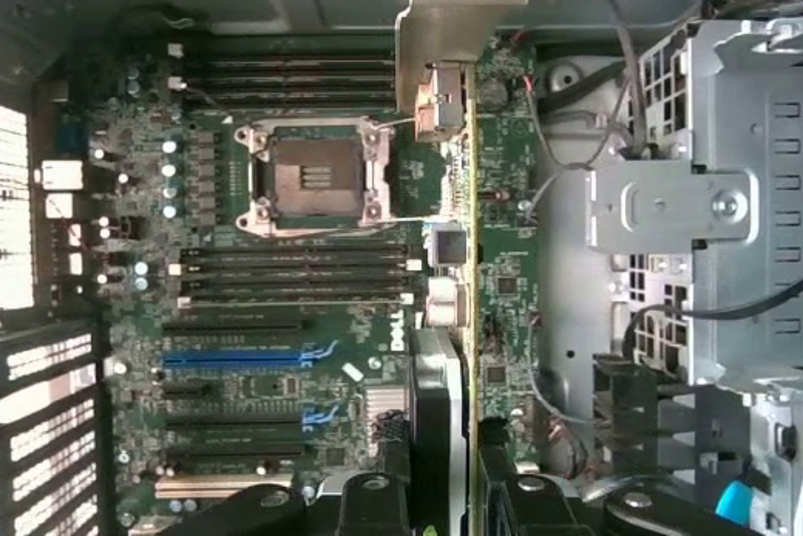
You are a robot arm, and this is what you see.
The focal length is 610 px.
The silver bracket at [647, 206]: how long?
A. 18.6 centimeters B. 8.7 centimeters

B.

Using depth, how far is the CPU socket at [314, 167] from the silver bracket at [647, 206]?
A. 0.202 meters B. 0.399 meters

A.

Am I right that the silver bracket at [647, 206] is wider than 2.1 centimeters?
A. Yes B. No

A.

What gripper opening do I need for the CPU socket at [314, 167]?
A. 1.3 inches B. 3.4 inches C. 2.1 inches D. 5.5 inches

B.

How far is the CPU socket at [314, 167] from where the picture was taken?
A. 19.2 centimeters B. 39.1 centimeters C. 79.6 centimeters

B.

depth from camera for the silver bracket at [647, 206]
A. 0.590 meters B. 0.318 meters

B.

